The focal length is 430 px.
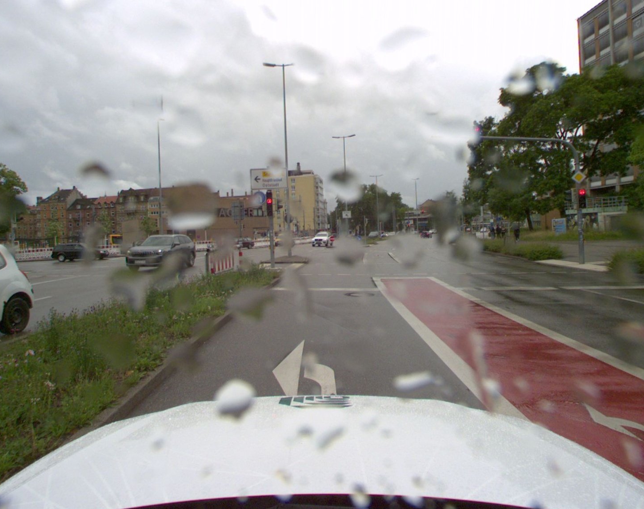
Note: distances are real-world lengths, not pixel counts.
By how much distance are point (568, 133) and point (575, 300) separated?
52048 millimetres

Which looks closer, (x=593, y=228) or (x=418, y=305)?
(x=418, y=305)

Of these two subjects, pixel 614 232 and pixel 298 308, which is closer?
pixel 298 308

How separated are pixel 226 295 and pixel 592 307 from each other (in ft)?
23.7

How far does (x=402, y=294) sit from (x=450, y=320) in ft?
9.95

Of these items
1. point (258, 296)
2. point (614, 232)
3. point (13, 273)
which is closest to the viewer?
point (13, 273)

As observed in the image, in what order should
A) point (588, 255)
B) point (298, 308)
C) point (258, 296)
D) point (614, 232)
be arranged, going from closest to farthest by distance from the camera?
point (298, 308) → point (258, 296) → point (588, 255) → point (614, 232)

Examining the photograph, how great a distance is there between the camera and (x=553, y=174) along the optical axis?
46122 millimetres

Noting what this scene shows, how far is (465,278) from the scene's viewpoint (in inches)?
554

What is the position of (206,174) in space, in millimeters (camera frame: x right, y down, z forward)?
(-5132, -3498, 18741)

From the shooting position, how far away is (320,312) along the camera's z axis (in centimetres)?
833

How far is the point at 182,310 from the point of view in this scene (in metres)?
7.06

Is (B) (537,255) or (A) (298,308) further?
(B) (537,255)

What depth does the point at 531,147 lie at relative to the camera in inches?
1915

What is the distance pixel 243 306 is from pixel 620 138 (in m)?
49.2

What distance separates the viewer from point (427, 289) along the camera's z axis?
11.6 m

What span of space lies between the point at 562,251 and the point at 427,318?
21.4 meters

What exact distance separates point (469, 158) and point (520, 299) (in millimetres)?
52587

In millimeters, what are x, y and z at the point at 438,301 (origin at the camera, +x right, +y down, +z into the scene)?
(2542, 996, 9583)

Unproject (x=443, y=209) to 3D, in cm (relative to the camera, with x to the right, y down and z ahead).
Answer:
(1603, -602, 5757)

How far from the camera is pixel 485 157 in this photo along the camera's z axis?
55090 millimetres

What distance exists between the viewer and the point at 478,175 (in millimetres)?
54977

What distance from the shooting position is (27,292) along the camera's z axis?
6.83m
